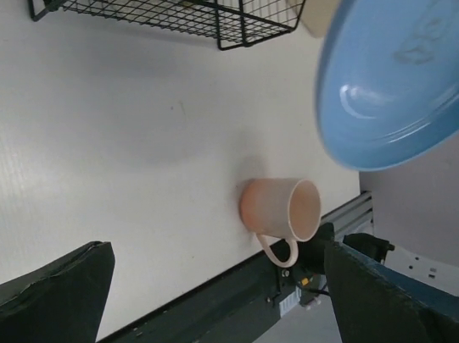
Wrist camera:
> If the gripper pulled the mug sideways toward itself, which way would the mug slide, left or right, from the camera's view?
left
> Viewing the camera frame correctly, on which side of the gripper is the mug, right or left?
right
